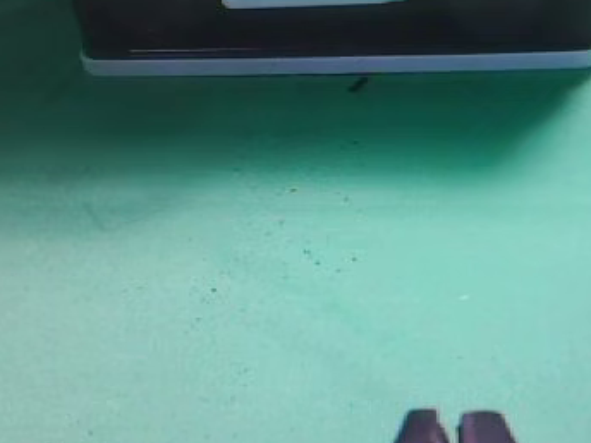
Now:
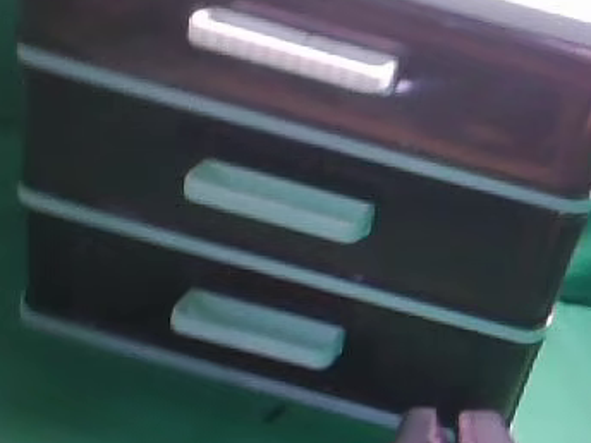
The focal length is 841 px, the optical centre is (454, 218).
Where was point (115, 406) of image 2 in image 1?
[199, 111]
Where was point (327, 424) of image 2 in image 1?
[415, 80]
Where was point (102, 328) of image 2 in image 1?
[165, 55]
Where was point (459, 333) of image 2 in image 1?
out of view
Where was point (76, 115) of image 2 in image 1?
out of view
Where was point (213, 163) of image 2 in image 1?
out of view
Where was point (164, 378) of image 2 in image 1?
[240, 84]
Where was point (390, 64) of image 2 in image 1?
out of view
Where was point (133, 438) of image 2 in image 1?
[224, 129]
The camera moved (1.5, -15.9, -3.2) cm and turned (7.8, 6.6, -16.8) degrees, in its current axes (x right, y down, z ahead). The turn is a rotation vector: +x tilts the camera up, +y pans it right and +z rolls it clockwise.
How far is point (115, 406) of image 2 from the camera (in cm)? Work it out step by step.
Same point in image 1: (199, 111)
Lens distortion: small
With the camera's turn undone = (199, 111) rotated by (-7.8, -6.6, 16.8) degrees = (122, 137)
Shift in y = 137 − 406 = -269 px
Pixels from centre = 137 − 218 = -81 px
Depth = (focal length × move down − pixels from centre × move ahead) ÷ shift = (841 × (-15.9) − (-81) × (-3.2)) ÷ (-269) = (-13371.9 − 259.2) ÷ (-269) = -13631.1 ÷ (-269) = 50.7 cm
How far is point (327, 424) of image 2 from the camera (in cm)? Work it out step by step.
Same point in image 1: (415, 80)
Lens distortion: small
With the camera's turn undone = (415, 80) rotated by (-7.8, -6.6, 16.8) degrees = (344, 174)
Shift in y = 174 − 424 = -250 px
Pixels from centre = 174 − 218 = -44 px
Depth = (focal length × move down − pixels from centre × move ahead) ÷ shift = (841 × (-15.9) − (-44) × (-3.2)) ÷ (-250) = (-13371.9 − 140.8) ÷ (-250) = -13512.7 ÷ (-250) = 54.1 cm
